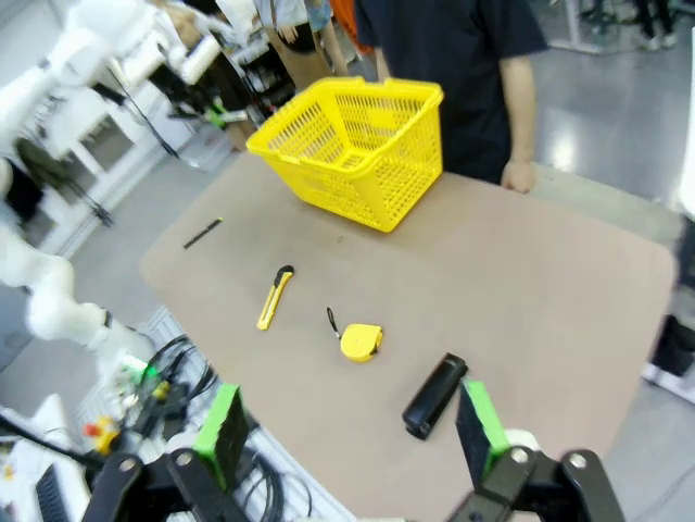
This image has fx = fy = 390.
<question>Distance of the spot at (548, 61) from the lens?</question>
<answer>256.9 cm</answer>
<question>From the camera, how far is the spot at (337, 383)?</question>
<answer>59.4 cm</answer>
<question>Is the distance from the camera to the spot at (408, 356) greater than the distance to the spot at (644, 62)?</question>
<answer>no</answer>
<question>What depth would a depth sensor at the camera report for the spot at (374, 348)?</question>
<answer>58.7 cm</answer>
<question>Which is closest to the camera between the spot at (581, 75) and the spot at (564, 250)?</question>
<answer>the spot at (564, 250)</answer>
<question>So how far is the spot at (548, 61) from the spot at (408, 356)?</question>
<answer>309.4 cm</answer>
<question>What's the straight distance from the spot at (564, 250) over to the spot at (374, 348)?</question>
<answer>34.6 cm</answer>
